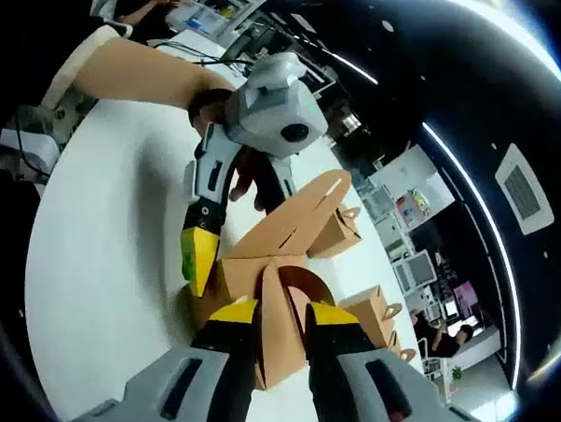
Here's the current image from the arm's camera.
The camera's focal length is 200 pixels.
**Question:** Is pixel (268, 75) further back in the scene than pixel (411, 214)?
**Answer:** No.

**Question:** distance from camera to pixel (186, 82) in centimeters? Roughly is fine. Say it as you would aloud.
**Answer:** Sixteen centimetres.

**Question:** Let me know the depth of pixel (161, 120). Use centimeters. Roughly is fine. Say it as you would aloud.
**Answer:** Twenty-five centimetres.

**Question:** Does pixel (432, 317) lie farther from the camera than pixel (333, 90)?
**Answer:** No.

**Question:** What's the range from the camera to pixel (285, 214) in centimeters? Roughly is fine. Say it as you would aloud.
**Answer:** Thirteen centimetres.

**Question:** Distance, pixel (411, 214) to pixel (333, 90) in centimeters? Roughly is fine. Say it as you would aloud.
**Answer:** Three hundred ninety centimetres.

